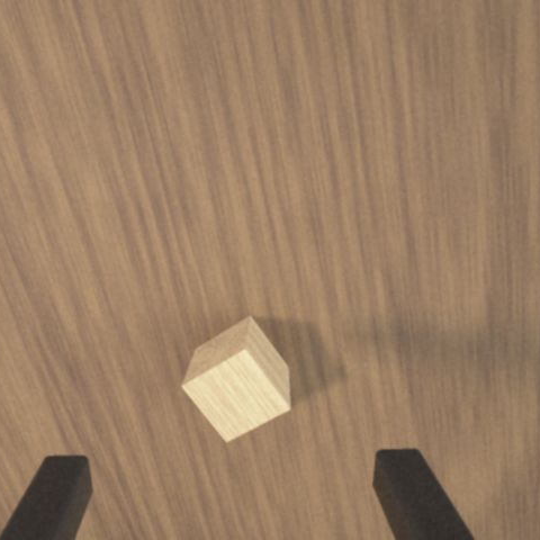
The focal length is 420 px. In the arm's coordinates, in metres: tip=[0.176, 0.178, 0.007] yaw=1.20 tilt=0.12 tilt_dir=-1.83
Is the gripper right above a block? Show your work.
Block: at (239, 380)
Going straight down, the gripper lands at: (253, 317)
Gap right in the image: about -0.005 m
Gap up in the image: about -0.016 m
Image right, in the arm's axes = (cos(yaw), sin(yaw)) = (cos(1.20), sin(1.20)) = (0.362, 0.932)
Image up, in the arm's axes = (-sin(yaw), cos(yaw)) = (-0.932, 0.362)
Move = gap right * image right + gap up * image up = -0.005 * (0.362, 0.932) + (-0.016) * (-0.932, 0.362) = (0.013, -0.010) m
Goal = tip + move = (0.176, 0.178) + (0.013, -0.010) = (0.189, 0.168) m
Length of the move = sqrt(0.013^2 + (-0.010)^2) = 0.016 m
Lined up (within 0.02 m)? 0.016 < 0.02, so yes
